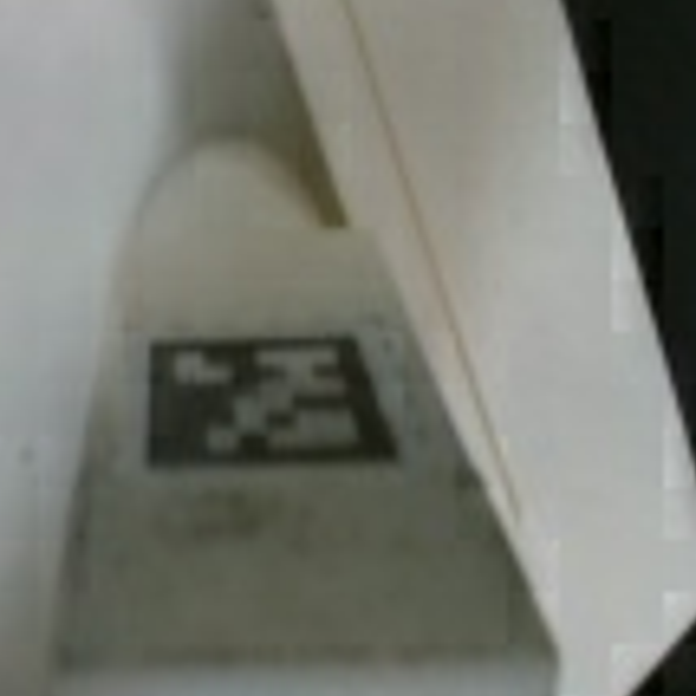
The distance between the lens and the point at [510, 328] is 12.7 cm.
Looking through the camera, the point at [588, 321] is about 12.9 cm away.
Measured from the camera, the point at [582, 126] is 12.5 cm away.
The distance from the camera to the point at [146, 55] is 13.8 cm.
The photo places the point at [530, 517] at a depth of 13.2 cm.
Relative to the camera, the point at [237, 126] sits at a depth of 14.2 cm.
